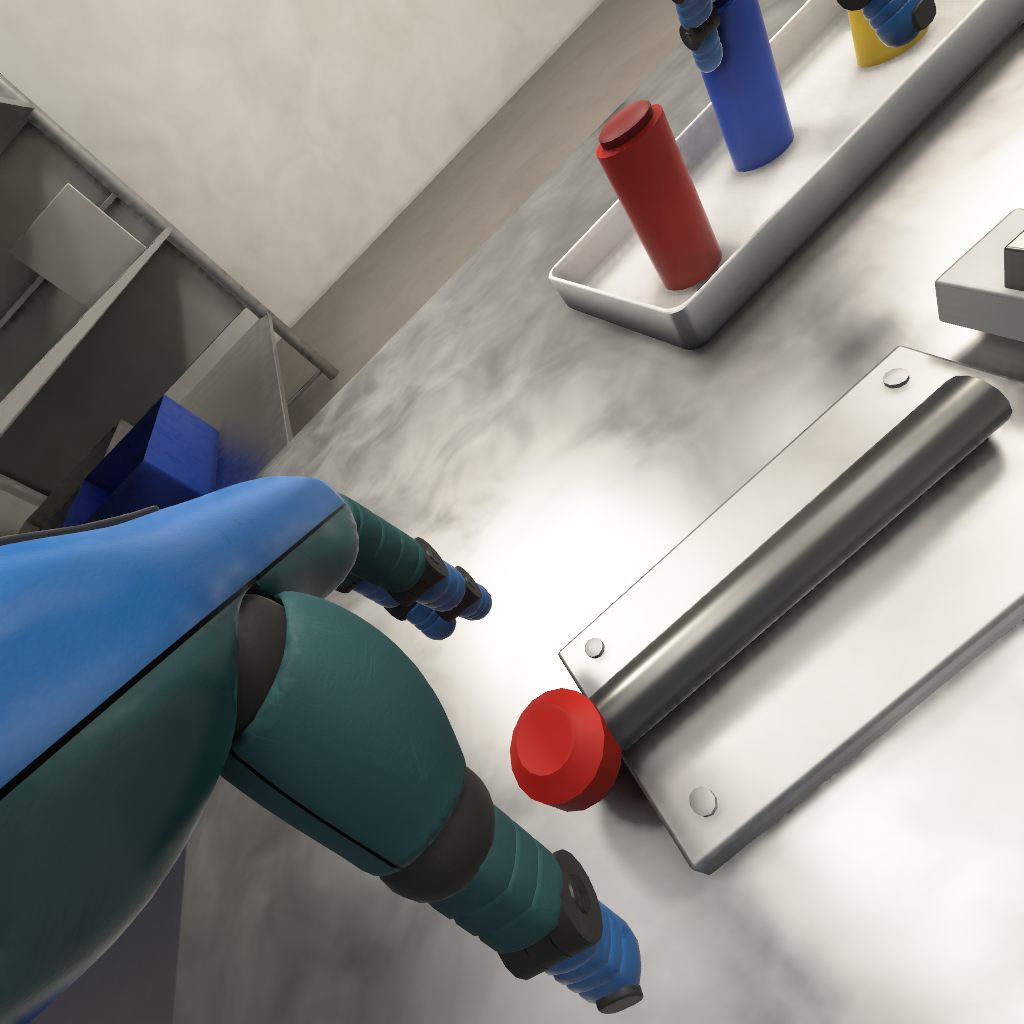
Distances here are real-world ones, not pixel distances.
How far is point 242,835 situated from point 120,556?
0.306 m

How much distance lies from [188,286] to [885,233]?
319.0 cm

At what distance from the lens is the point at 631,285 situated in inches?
14.06

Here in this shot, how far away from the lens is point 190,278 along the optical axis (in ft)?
8.878

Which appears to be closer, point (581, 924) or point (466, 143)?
point (581, 924)

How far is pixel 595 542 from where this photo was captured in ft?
0.862

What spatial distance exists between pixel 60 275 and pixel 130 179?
187.3 cm

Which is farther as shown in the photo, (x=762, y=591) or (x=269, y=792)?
(x=762, y=591)

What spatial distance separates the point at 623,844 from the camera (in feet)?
0.605

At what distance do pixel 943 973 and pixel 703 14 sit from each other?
1.257 feet

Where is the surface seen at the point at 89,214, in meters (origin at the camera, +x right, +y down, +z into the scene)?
(-1.746, -1.229, 2.273)

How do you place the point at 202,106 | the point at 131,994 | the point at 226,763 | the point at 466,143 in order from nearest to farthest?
the point at 226,763
the point at 131,994
the point at 202,106
the point at 466,143

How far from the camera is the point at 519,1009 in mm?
177

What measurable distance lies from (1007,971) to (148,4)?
196.49 inches

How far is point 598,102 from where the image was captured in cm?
300.3

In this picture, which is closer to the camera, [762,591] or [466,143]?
[762,591]

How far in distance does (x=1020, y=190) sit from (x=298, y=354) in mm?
4172

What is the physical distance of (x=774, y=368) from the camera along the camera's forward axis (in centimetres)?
25.5

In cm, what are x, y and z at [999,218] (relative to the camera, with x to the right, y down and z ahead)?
(20.1, -12.1, 22.7)

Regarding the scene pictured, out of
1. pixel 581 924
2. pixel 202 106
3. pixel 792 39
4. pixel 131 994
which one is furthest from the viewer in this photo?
pixel 202 106

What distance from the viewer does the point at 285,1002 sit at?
9.01 inches

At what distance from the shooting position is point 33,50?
125.94 inches

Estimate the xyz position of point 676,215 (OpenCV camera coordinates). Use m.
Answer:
(0.086, -0.155, 0.288)
